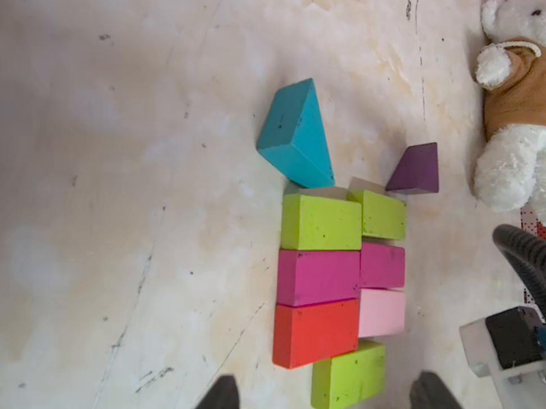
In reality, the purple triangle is 3 centimetres wide.
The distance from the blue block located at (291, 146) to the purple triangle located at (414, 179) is 14 centimetres.
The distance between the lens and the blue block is 19 centimetres.
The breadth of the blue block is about 4 centimetres.
